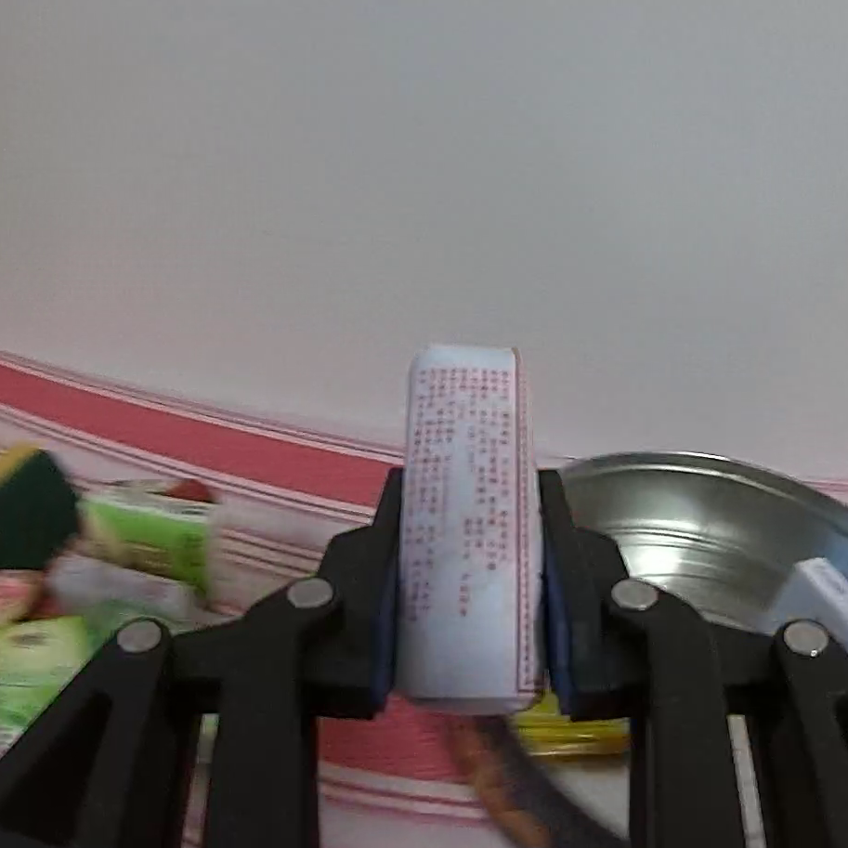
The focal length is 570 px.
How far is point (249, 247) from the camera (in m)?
0.373
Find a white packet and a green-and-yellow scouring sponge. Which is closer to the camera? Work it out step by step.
White packet: at (468, 527), depth ≈ 9.3 cm
Green-and-yellow scouring sponge: at (20, 517), depth ≈ 19.9 cm
Compare the depths: 9.3 < 19.9
Closer: white packet
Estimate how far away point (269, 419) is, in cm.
40.6
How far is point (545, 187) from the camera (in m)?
0.353
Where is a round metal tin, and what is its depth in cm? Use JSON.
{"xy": [722, 527], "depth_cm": 31.9}
